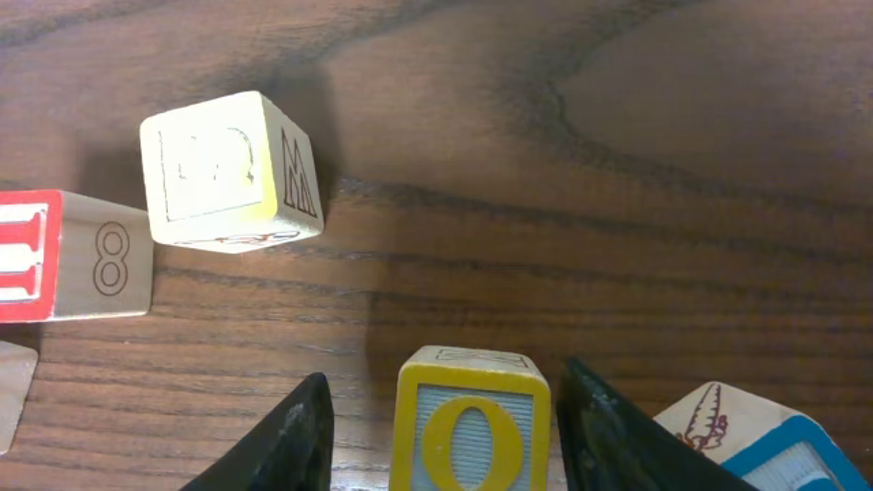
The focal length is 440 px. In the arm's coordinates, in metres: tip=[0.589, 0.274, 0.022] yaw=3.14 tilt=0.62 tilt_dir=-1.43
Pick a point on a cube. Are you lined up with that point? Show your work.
Cube: at (77, 244)
Going straight down, the gripper lands at: (430, 405)
Gap right in the image ≈ -0.083 m
Gap up in the image ≈ 0.035 m
Image right, in the arm's axes = (cos(yaw), sin(yaw)) = (cos(3.14), sin(3.14)) = (-1.000, 0.002)
Image up, in the arm's axes = (-sin(yaw), cos(yaw)) = (-0.002, -1.000)
Move = gap right × image right + gap up × image up = -0.083 × (-1.000, 0.002) + 0.035 × (-0.002, -1.000) = (0.083, -0.035) m
New position = tip + move = (0.589, 0.274) + (0.083, -0.035) = (0.672, 0.239) m
Length of the move = √(0.083² + (-0.035)²) = 0.090 m
Lined up (within 0.02 m)? 0.090 ≥ 0.02, so no
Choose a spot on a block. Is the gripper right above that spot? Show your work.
Block: at (232, 184)
Going straight down, the gripper lands at: (430, 405)
Gap right in the image ≈ -0.042 m
Gap up in the image ≈ 0.047 m
Image right, in the arm's axes = (cos(yaw), sin(yaw)) = (cos(3.14), sin(3.14)) = (-1.000, 0.002)
Image up, in the arm's axes = (-sin(yaw), cos(yaw)) = (-0.002, -1.000)
Move = gap right × image right + gap up × image up = -0.042 × (-1.000, 0.002) + 0.047 × (-0.002, -1.000) = (0.042, -0.047) m
New position = tip + move = (0.589, 0.274) + (0.042, -0.047) = (0.631, 0.227) m
Length of the move = √(0.042² + (-0.047)²) = 0.063 m
Lined up (within 0.02 m)? 0.063 ≥ 0.02, so no
